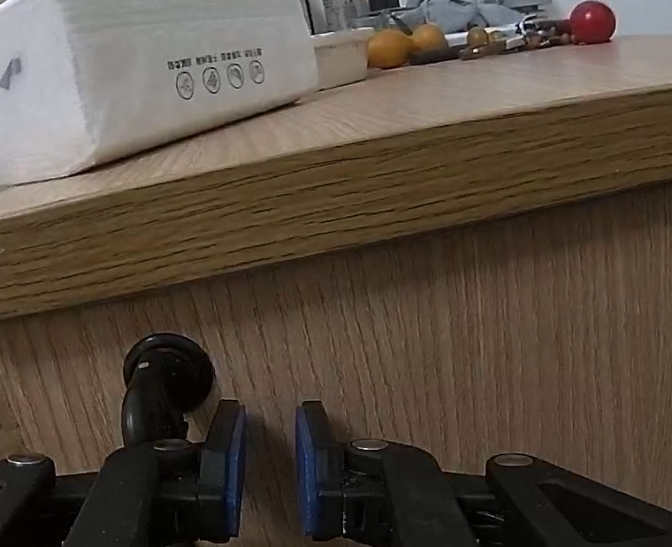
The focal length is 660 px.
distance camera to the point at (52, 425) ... 159 mm
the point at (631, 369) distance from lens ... 177 mm
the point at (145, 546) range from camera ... 73 mm
